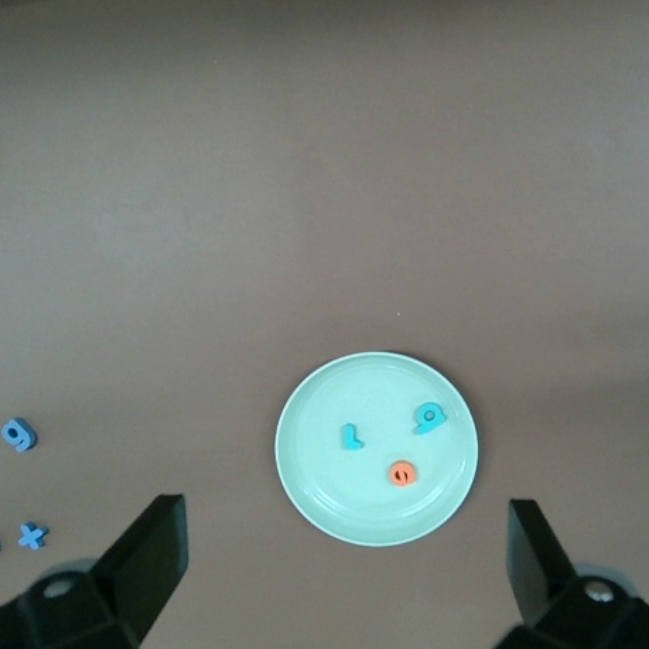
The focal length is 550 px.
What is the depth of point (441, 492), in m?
0.55
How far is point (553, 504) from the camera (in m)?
0.56
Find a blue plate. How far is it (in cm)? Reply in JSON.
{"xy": [376, 447], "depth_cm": 55.5}
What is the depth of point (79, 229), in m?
0.55
